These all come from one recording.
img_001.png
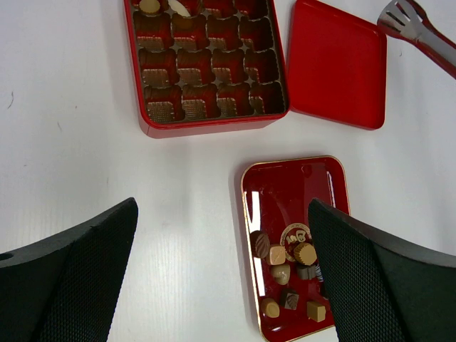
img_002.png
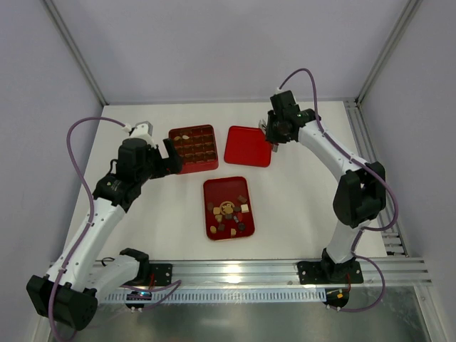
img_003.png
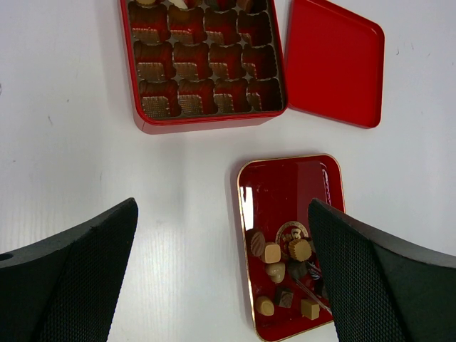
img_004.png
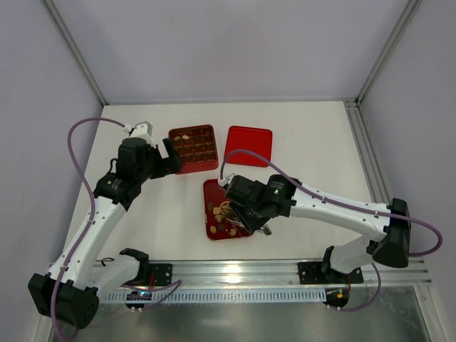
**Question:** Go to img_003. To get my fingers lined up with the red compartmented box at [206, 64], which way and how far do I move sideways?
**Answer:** Left 2.2 centimetres.

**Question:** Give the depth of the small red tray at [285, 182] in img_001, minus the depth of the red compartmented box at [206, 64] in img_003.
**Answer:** 5.4 centimetres.

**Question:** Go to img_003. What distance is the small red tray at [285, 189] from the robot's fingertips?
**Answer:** Approximately 26.3 centimetres.

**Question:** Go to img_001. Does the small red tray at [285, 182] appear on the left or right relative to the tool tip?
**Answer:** Right.

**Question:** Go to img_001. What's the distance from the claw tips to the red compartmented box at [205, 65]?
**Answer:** Approximately 26.2 centimetres.

